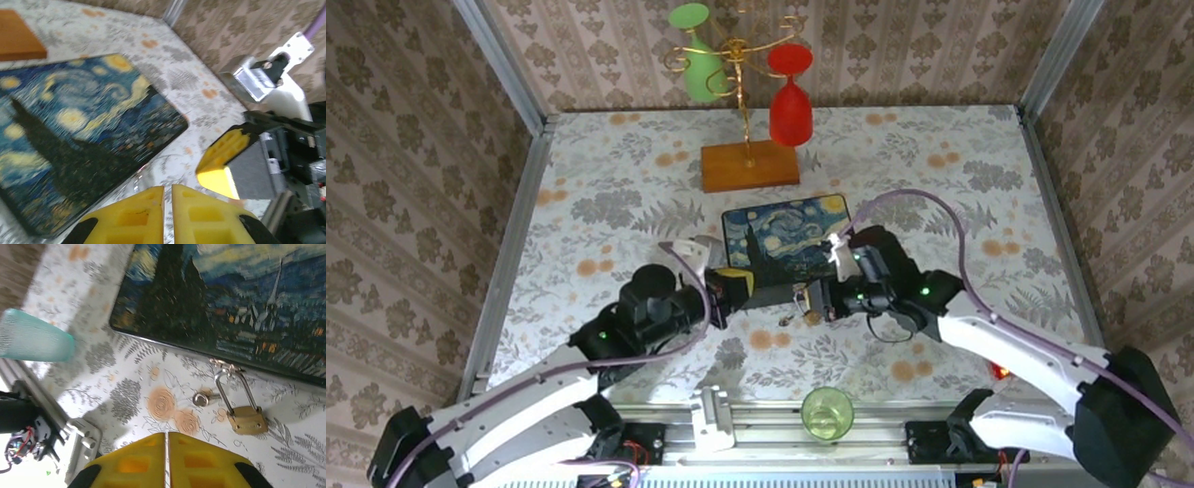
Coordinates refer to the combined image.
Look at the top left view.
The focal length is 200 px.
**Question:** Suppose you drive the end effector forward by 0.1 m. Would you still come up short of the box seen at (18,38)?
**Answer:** Yes

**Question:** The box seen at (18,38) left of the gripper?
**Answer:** Yes

